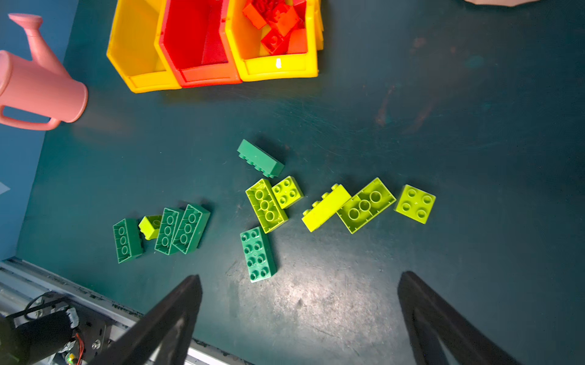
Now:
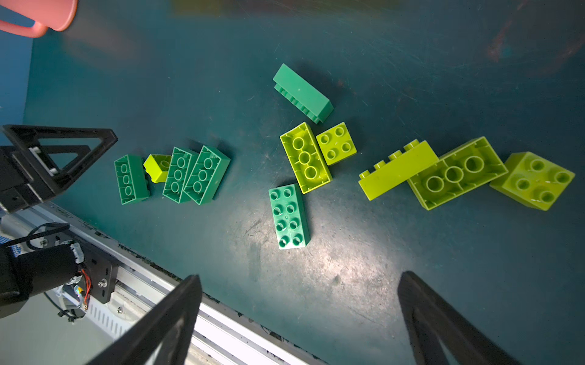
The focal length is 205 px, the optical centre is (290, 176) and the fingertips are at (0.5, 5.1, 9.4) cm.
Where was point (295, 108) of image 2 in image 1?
[255, 169]
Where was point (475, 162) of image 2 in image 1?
[376, 195]
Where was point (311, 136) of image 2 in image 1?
[268, 188]
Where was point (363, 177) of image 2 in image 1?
[305, 215]
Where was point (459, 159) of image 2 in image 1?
[367, 194]
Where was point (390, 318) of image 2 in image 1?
[344, 330]
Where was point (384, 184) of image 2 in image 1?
[320, 218]
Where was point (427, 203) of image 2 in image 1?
[350, 228]
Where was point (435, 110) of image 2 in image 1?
[351, 161]
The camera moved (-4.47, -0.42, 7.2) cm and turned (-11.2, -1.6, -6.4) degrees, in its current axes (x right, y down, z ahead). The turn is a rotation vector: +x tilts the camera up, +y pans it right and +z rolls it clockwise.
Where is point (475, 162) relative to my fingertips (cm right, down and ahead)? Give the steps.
In image 1: (376, 195)
Lens distortion: small
Corrected for the turn = (376, 195) rotated by (11.2, 1.6, 6.4) degrees = (382, 165)
Parallax in x = 382 − 475 = -93 px
Pixels from centre = 382 − 290 = 92 px
Depth = (focal length × move right − pixels from centre × move ahead) ÷ parallax = (205 × (-4.47) − 92 × 7.2) ÷ (-93) = (-916.35 − 662.4) ÷ (-93) = -1578.75 ÷ (-93) = 17.0 cm
Right of the camera = (x − centre x) × depth ÷ focal length = (475 − 290) × 17.0 ÷ 205 = 15.3 cm
Down from the camera = (y − centre y) × depth ÷ focal length = (162 − 176) × 17.0 ÷ 205 = -1.2 cm
From the fingertips = (right, down, depth) − fingertips = (15.3, -1.2, 17.0) − (0.5, 5.1, 9.4) = (14.8, -6.3, 7.6) cm
If I closed now, would that point be between the fingertips? no
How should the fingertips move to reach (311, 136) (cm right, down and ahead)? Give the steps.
In image 1: (268, 188)
Lens distortion: small
Corrected for the turn = (268, 188) rotated by (11.2, 1.6, 6.4) degrees = (275, 146)
Parallax in x = 275 − 311 = -36 px
Pixels from centre = 275 − 290 = -15 px
Depth = (focal length × move right − pixels from centre × move ahead) ÷ parallax = (205 × (-4.47) − (-15) × 7.2) ÷ (-36) = (-916.35 − (-108)) ÷ (-36) = -808.35 ÷ (-36) = 22.5 cm
Right of the camera ≈ 2.3 cm
Down from the camera ≈ -4.1 cm
From the fingertips = (right, down, depth) − fingertips = (2.3, -4.1, 22.5) − (0.5, 5.1, 9.4) = (1.8, -9.2, 13.1) cm
If I closed now, would that point be between the fingertips? no
